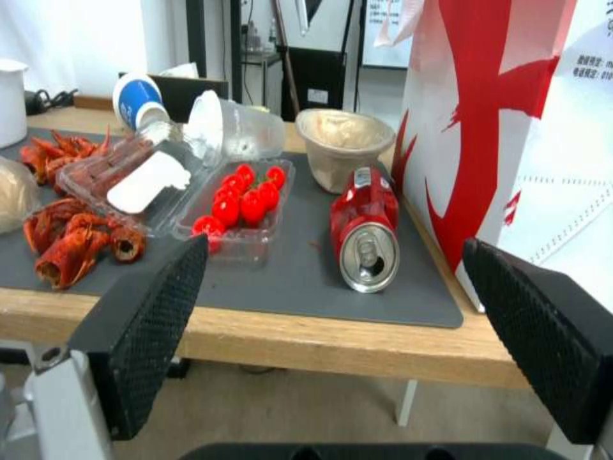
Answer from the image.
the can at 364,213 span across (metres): 0.06
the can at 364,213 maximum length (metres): 0.13
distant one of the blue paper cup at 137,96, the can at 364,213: blue paper cup
